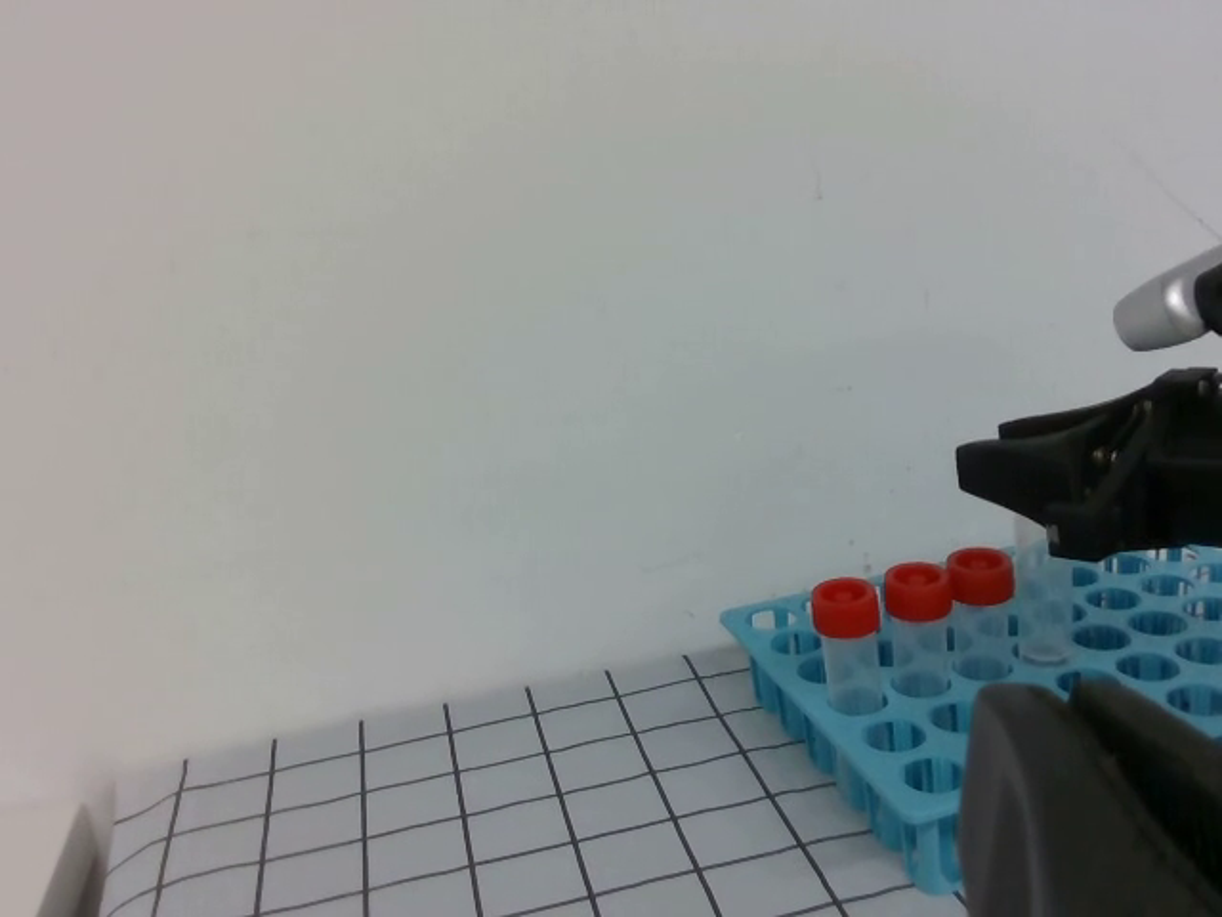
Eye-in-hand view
- estimated width of the red screw cap at <842, 602>: 0.03 m.
- the red screw cap at <842, 602> z-depth: 0.51 m.
